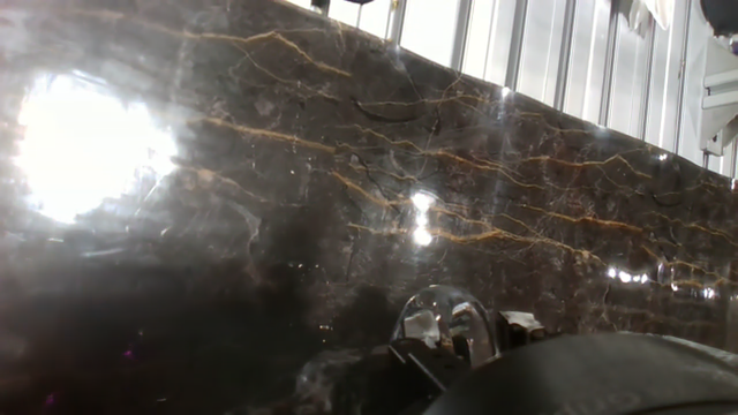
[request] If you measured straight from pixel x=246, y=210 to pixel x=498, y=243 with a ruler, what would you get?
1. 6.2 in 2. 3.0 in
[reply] 1
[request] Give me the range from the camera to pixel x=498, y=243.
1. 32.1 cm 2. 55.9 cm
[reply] 1
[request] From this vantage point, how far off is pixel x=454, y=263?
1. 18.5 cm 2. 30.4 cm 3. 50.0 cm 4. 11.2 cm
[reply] 2
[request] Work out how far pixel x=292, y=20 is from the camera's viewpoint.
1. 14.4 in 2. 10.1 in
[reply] 2
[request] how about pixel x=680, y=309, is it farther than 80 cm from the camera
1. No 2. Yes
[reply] 1
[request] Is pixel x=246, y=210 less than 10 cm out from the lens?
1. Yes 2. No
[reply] 2
